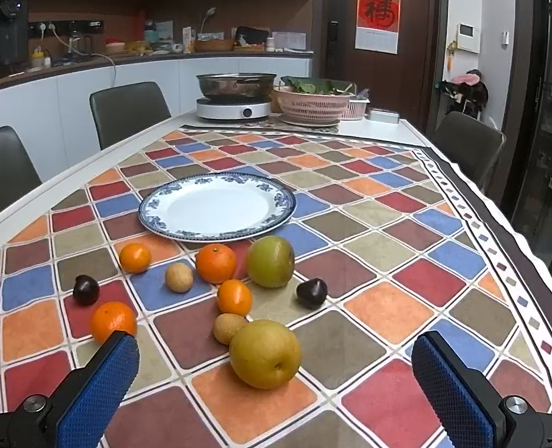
Tell me the distance between the camera and pixel (250, 41). Use a full sentence.
=> The depth of pixel (250, 41) is 208.9 cm.
Give me the range from the camera to pixel (264, 109). Use a full sentence.
=> From the look of it, pixel (264, 109) is 101.5 cm from the camera.
From the camera, how far is pixel (443, 241)? Use a full sentence.
=> Pixel (443, 241) appears at a camera distance of 41.1 cm.
